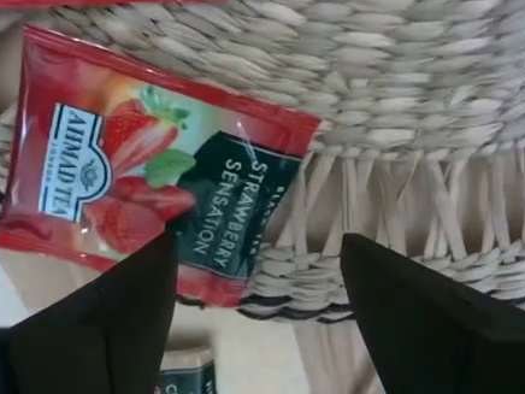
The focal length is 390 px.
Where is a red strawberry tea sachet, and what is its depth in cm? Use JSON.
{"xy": [153, 153], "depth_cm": 9.8}
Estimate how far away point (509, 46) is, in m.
0.097
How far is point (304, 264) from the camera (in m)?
0.119
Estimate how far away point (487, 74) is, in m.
0.099
